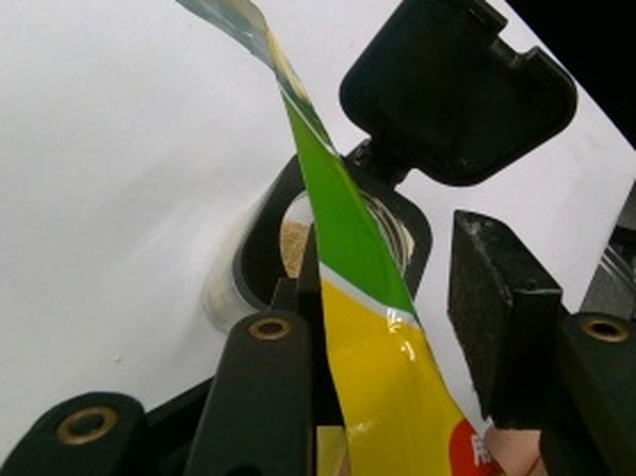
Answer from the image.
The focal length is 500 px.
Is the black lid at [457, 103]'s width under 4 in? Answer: Yes
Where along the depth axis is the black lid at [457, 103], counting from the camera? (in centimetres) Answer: 18.4 cm or so.
